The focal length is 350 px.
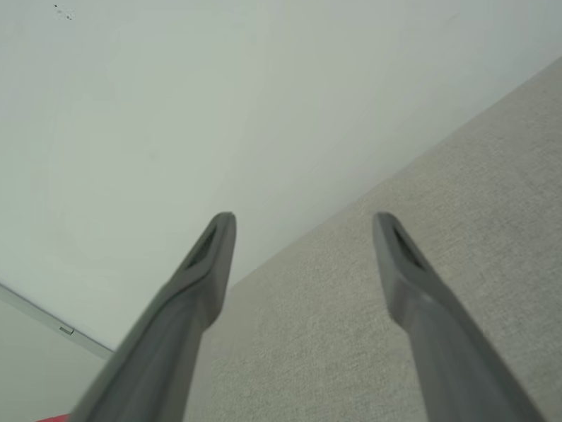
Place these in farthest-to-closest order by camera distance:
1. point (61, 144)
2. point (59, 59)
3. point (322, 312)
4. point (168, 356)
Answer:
point (61, 144) → point (59, 59) → point (322, 312) → point (168, 356)

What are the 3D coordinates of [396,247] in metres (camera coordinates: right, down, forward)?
(0.030, 0.009, 0.089)

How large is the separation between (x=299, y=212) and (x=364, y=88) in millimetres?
280

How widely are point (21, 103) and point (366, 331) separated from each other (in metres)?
0.772

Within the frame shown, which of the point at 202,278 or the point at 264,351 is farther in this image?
the point at 264,351

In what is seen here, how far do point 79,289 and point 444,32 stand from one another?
3.417 ft

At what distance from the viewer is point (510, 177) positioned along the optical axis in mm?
286

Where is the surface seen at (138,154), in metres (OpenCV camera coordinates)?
(-0.288, -0.115, 0.714)

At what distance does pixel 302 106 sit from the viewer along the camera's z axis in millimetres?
615

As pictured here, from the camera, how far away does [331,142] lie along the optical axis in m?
0.643

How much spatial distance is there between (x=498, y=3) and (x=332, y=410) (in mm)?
594

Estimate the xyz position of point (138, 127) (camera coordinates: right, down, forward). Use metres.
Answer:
(-0.275, -0.163, 0.681)

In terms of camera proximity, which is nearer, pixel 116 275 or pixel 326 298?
pixel 326 298

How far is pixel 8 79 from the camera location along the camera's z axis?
66.4cm

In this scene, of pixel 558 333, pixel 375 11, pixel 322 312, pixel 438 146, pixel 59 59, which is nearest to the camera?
pixel 558 333

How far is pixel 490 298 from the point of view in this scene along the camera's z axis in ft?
0.736

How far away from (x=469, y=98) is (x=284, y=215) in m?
0.413

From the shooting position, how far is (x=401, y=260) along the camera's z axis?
0.275 ft

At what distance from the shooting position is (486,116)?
39.3 centimetres

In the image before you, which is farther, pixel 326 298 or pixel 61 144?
pixel 61 144

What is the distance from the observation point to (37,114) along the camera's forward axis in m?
0.697

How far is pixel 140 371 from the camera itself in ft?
0.213

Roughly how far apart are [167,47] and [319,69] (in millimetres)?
263
